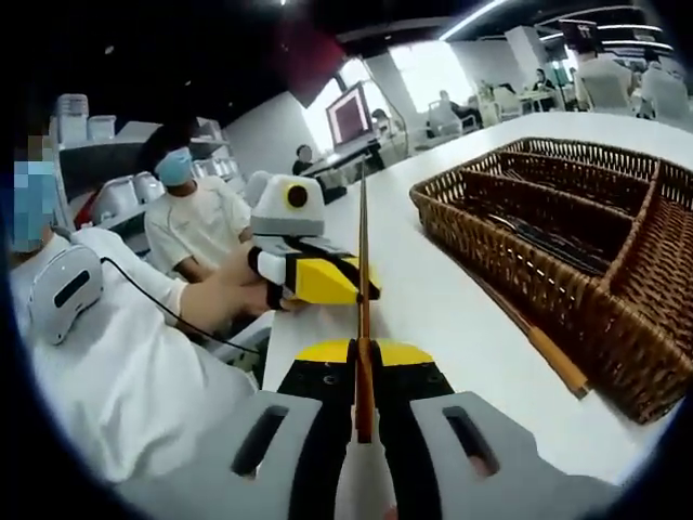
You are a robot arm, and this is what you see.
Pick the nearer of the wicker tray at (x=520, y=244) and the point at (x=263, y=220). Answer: The wicker tray at (x=520, y=244).
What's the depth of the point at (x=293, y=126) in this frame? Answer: 344.0 cm.
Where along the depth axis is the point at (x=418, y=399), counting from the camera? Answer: 6.2 cm.
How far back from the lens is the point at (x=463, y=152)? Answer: 54.6 cm.
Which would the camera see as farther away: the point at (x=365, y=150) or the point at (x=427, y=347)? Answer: The point at (x=365, y=150).
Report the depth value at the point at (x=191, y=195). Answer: 66.5 cm.
